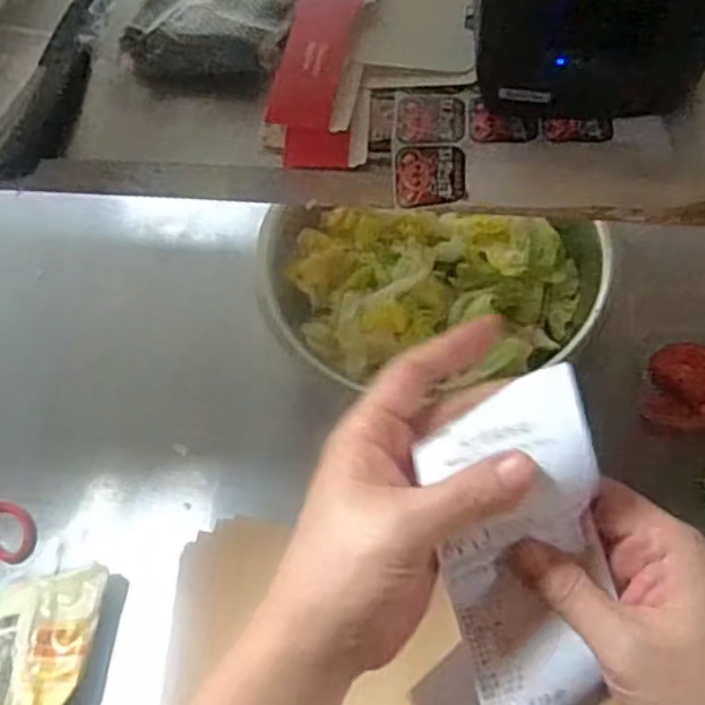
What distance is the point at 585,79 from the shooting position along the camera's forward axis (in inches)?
17.98

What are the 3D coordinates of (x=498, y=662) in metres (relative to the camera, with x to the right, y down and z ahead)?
(0.071, 0.147, 0.377)

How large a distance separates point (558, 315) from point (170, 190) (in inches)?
19.13

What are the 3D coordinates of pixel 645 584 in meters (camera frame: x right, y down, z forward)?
(0.135, 0.106, 0.356)

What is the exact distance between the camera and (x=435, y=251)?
2.865ft

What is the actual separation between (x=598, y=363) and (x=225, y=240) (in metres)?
0.501

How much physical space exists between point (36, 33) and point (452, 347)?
44.0 centimetres

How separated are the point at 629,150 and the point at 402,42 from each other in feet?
0.565

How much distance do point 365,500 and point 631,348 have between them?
1.909 feet

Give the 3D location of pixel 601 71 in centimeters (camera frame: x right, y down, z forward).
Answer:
(15.4, -17.4, 45.4)

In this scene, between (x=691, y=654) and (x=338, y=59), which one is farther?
(x=338, y=59)

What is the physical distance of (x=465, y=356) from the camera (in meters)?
0.376

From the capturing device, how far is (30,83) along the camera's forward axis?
0.558 m

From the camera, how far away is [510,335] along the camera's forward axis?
860mm

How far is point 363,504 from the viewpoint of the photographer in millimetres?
339

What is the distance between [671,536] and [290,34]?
0.392 metres

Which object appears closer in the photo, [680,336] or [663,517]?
[663,517]

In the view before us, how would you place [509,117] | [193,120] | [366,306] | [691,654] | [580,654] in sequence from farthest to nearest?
[366,306]
[193,120]
[509,117]
[580,654]
[691,654]

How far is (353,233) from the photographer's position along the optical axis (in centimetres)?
88.0

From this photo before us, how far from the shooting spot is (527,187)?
1.540 feet

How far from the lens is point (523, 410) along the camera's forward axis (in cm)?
35.3

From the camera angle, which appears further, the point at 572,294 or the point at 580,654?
the point at 572,294

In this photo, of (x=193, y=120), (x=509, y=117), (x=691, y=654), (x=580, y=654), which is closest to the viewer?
(x=691, y=654)
